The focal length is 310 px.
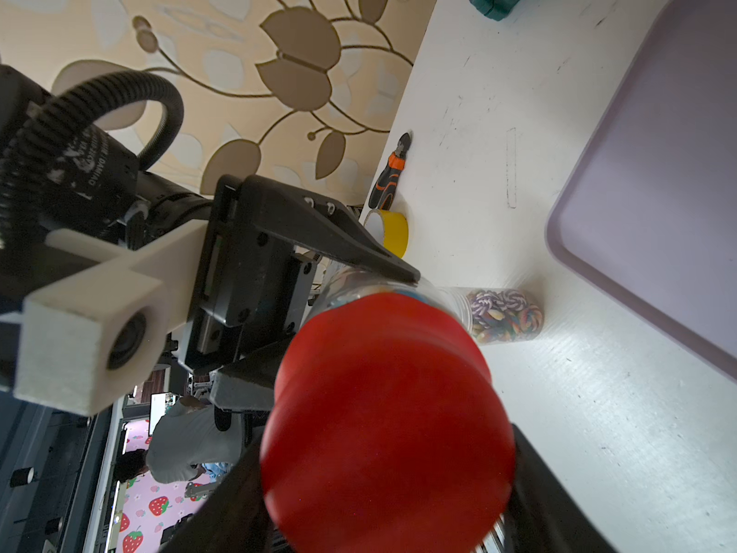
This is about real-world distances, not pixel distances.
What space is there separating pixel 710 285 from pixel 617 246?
62 millimetres

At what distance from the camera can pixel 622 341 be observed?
0.252 meters

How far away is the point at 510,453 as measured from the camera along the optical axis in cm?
7.5

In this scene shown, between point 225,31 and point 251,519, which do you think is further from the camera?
point 225,31

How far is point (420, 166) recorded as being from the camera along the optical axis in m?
0.504

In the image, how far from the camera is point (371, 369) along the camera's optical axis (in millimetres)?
70

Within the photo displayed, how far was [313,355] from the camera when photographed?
0.260 ft

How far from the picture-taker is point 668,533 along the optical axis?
0.740ft

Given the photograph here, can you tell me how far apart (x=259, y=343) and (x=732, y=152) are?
321 millimetres

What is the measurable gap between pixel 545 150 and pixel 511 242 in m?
0.094

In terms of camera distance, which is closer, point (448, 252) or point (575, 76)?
point (575, 76)

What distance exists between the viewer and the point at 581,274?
0.271 m

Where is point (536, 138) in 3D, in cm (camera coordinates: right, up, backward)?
(17.9, 13.7, -32.1)

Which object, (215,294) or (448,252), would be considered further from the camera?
(448,252)

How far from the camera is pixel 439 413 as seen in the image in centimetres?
7.1

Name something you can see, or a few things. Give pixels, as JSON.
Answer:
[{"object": "red lid", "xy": [387, 407]}]

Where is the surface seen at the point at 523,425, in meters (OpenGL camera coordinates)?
(0.168, -0.149, -0.332)
